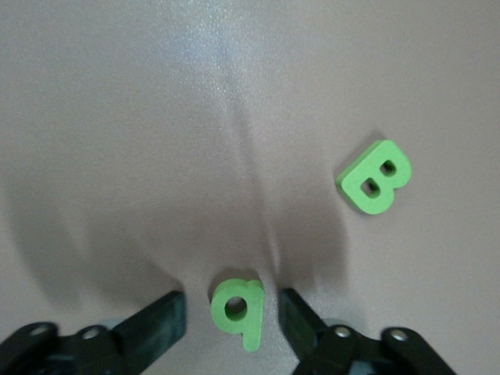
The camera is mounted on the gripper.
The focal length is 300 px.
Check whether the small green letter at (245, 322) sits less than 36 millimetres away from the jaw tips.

Yes

